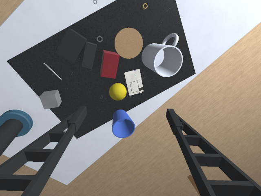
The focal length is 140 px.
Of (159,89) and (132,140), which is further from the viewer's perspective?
(132,140)

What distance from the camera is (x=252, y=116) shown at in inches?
77.97

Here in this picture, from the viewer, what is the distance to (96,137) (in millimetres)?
557

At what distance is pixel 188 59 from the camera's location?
50.8 cm

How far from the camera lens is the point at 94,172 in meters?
1.78

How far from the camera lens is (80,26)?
40.2cm

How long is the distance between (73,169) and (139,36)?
1.863ft

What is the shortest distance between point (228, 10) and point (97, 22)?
16.66 inches

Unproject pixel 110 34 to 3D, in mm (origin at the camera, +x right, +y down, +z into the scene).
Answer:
(-60, -186, 426)

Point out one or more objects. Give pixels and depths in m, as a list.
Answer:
- box (109, 64): 0.389 m
- cup (122, 125): 0.529 m
- nut (98, 40): 0.417 m
- coaster (128, 43): 0.441 m
- ball (117, 91): 0.442 m
- card (134, 82): 0.498 m

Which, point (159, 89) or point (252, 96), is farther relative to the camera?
point (252, 96)

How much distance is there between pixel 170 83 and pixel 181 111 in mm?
1265

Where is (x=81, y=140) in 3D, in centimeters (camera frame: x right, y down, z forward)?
(-18.5, 16.0, 54.8)

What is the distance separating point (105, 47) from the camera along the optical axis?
437 millimetres

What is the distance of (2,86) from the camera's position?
421 mm

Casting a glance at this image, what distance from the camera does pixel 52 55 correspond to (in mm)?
415

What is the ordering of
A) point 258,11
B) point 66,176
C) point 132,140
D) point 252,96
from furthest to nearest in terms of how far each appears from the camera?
point 252,96 → point 132,140 → point 66,176 → point 258,11

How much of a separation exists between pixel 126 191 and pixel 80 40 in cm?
223.1
